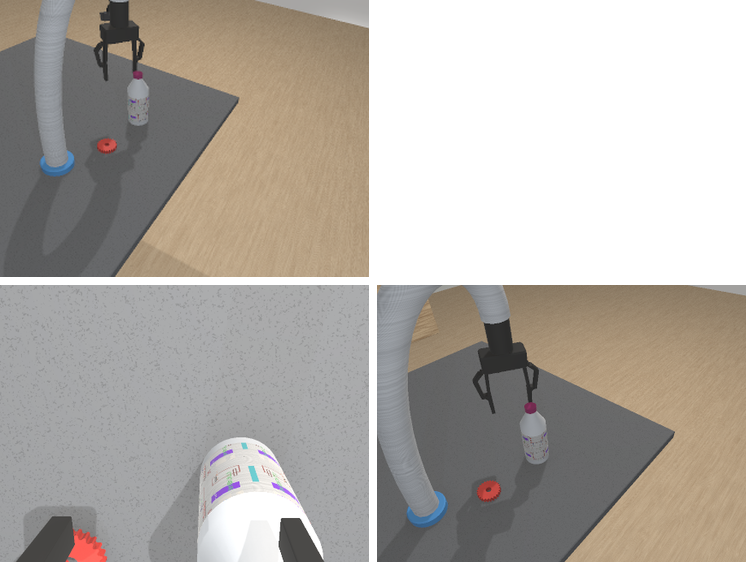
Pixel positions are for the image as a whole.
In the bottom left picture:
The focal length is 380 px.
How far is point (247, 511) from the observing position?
0.620 ft

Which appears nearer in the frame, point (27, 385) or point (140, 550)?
point (27, 385)

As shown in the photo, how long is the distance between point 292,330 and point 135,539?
0.221 meters

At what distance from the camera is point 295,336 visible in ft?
0.951

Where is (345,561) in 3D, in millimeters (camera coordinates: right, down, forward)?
(146, 125, 335)

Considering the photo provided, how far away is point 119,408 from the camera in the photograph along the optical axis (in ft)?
1.021

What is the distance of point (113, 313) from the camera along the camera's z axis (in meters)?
0.293

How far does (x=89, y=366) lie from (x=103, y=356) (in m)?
0.014

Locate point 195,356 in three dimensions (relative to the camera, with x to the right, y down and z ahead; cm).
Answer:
(0.9, -5.2, 29.8)

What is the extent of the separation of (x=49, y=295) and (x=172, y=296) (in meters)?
0.091

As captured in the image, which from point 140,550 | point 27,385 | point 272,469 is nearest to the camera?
point 272,469

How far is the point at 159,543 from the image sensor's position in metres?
0.340

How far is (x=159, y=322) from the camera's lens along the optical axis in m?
0.293

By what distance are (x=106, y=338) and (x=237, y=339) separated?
0.100 m

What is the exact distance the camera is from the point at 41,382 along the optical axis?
0.309 meters

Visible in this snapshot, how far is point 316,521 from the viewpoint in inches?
12.86

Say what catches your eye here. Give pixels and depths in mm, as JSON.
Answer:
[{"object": "bottle", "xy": [248, 537], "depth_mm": 180}]
